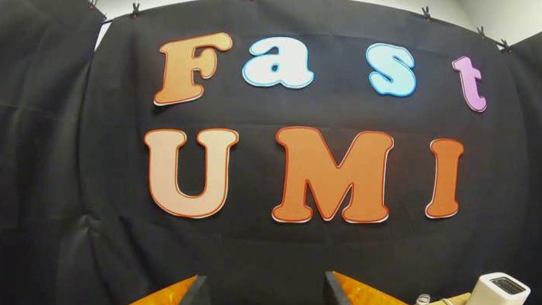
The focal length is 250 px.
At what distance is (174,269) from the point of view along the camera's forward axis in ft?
2.21

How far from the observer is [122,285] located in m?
0.62

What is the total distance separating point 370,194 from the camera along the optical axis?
0.68 m

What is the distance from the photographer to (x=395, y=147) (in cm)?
70.5

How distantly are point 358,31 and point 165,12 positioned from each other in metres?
0.81

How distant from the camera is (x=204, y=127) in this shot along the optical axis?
73.8 cm

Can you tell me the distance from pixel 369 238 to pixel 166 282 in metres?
0.69

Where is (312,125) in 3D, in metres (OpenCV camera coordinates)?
(0.126, -0.092, 0.726)

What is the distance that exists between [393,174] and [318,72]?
0.44 metres

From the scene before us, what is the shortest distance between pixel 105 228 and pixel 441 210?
3.769ft

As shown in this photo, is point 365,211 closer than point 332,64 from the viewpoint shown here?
Yes

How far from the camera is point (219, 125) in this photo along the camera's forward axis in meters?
0.74

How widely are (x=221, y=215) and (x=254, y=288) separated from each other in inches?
11.28

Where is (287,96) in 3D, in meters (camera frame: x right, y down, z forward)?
(0.052, -0.199, 0.746)

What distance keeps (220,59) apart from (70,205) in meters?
0.75

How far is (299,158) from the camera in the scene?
70.8 cm

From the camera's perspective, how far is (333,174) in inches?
27.43

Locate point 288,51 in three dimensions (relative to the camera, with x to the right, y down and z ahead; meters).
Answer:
(0.062, -0.399, 0.782)

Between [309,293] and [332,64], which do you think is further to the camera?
[332,64]

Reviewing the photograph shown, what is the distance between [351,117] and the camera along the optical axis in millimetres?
726

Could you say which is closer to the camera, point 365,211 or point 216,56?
point 365,211
